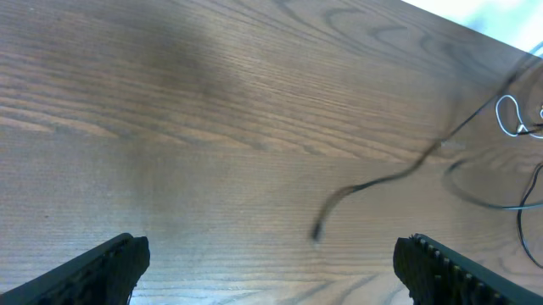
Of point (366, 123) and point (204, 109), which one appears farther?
point (366, 123)

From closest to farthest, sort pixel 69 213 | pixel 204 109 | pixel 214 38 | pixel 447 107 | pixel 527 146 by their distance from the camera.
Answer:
pixel 69 213 < pixel 204 109 < pixel 214 38 < pixel 447 107 < pixel 527 146

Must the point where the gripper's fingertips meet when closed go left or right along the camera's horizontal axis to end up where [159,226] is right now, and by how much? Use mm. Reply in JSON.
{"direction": "left", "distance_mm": 129}

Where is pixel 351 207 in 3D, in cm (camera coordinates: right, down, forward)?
(12.0, 8.3, 42.4)

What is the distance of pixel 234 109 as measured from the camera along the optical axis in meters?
0.375

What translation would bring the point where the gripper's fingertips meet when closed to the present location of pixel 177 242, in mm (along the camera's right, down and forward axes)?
(-109, 70, 220)

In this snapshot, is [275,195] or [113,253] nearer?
[113,253]

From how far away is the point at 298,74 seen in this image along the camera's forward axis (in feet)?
1.409

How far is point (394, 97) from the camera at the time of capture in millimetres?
509

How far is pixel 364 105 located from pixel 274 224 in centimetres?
25.8

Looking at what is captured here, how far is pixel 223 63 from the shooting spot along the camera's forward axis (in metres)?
0.381

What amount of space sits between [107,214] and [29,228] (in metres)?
0.066

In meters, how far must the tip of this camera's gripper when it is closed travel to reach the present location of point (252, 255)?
0.271

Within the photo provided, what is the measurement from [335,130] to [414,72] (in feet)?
0.811

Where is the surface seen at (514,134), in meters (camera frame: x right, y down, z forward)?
(0.583, -0.045, 0.659)

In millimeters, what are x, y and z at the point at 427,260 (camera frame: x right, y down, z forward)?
(43, 30, 76)

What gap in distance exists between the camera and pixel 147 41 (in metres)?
0.343

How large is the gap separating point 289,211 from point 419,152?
0.959ft

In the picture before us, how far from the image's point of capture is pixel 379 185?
1.495 ft

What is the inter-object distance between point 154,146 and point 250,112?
0.436 feet

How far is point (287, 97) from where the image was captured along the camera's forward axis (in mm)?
413

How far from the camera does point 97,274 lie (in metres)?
0.068

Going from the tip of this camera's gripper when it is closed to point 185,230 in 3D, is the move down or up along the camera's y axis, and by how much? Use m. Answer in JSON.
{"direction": "down", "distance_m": 0.057}

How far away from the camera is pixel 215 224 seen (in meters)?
0.336

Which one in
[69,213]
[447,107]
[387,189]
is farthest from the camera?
[447,107]

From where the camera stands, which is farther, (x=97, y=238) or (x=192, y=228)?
(x=192, y=228)

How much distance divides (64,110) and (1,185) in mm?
91
